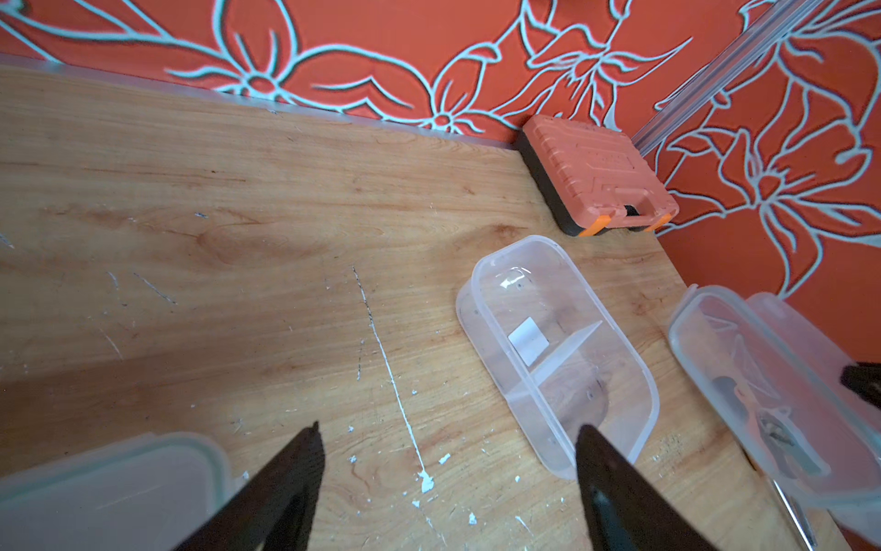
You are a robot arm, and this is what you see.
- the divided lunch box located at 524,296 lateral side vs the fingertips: right
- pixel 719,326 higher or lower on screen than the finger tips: higher
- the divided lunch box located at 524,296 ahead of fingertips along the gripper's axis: 25 centimetres
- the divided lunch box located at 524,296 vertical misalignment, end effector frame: 11 centimetres down
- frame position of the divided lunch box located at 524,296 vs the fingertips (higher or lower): higher
